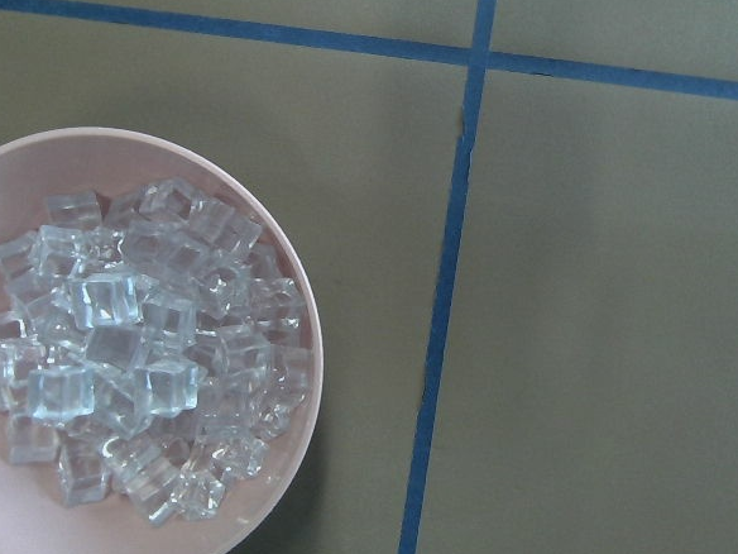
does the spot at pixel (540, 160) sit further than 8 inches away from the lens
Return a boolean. True
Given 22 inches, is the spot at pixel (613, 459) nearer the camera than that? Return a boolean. True
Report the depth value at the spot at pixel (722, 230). Maybe 13.1 inches.
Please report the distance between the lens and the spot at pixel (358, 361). It's 13.5 inches away.
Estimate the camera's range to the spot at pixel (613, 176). Roughly 13.2 inches.
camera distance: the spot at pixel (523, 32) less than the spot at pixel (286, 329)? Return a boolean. False
